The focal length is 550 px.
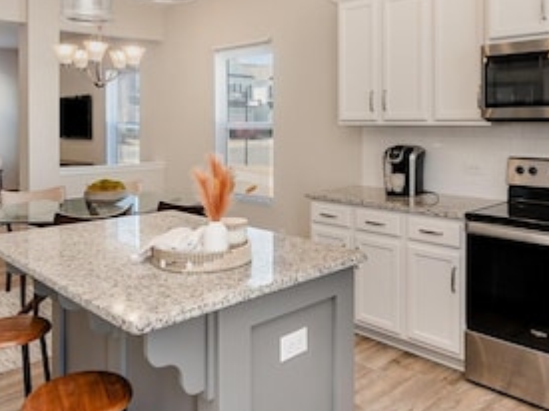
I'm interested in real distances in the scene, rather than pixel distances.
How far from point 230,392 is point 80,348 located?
3.08 feet

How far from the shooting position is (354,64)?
147 inches

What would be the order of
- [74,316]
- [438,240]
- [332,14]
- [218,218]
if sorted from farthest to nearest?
[332,14] > [438,240] > [74,316] > [218,218]

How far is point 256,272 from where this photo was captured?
1.79 metres

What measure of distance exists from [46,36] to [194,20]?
1.47 meters

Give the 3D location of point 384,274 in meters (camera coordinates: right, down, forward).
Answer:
(0.68, 0.40, 3.46)

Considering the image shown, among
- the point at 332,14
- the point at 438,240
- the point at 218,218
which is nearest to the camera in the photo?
the point at 218,218

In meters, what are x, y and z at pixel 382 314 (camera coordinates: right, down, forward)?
(0.67, 0.65, 3.52)

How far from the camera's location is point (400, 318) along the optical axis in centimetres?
341

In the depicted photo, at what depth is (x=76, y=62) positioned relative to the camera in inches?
175

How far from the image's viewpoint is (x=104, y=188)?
4195mm

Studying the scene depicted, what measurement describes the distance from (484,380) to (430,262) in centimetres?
65

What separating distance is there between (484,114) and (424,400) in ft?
5.08

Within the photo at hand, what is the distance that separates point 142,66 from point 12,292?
298 cm

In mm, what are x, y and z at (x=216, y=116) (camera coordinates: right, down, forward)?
(-587, -933, 5552)

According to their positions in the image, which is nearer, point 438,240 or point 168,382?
point 168,382

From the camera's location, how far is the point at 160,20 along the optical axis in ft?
19.8

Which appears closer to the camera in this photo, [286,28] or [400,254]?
[400,254]

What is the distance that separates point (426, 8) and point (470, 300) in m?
1.74

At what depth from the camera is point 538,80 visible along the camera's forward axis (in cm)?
278

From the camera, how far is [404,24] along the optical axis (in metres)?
3.39

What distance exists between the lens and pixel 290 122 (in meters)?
4.73

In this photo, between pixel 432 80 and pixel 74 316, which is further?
pixel 432 80
